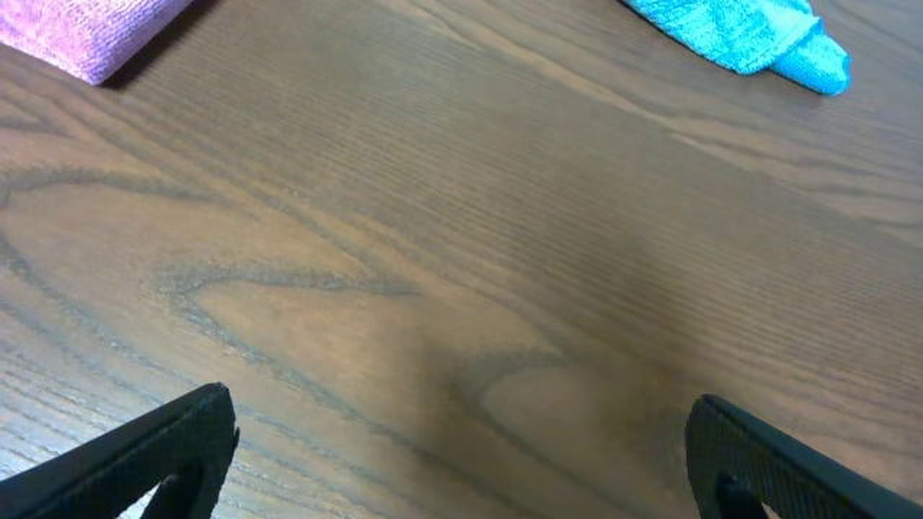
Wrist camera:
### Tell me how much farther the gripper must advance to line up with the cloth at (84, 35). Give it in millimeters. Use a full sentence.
Projected onto the approach axis, the distance from the fingertips to the cloth at (84, 35) comes to 185 mm.

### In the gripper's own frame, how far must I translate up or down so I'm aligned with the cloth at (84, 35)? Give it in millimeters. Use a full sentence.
The gripper's vertical error to the cloth at (84, 35), expressed in its own frame, is 76 mm up.

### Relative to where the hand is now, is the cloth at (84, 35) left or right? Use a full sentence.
With respect to the fingers, the cloth at (84, 35) is located on the left.

